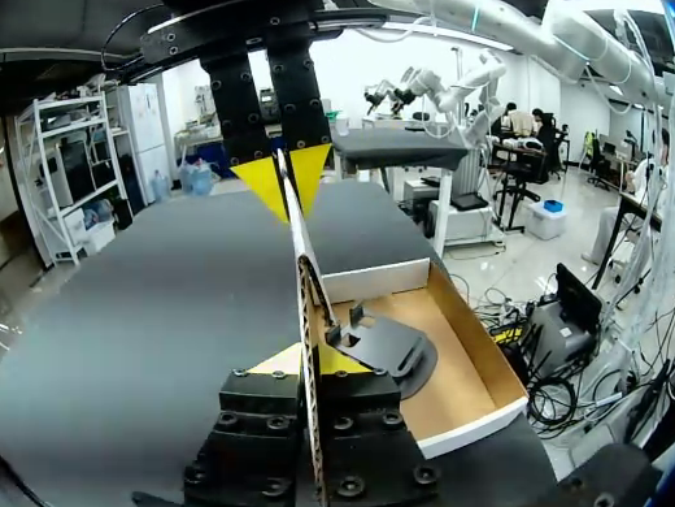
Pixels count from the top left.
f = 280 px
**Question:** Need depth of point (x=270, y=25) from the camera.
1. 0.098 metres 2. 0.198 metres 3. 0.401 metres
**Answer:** 1. 0.098 metres

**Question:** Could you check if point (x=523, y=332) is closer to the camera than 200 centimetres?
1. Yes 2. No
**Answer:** 1. Yes

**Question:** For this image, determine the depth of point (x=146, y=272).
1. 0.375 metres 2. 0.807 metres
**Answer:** 1. 0.375 metres

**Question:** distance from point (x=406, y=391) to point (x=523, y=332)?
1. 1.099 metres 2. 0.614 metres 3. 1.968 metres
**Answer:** 1. 1.099 metres

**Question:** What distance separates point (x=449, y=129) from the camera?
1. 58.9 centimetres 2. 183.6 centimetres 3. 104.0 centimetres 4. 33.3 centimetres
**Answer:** 2. 183.6 centimetres

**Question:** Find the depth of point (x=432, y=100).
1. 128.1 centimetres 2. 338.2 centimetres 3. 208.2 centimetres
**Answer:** 1. 128.1 centimetres

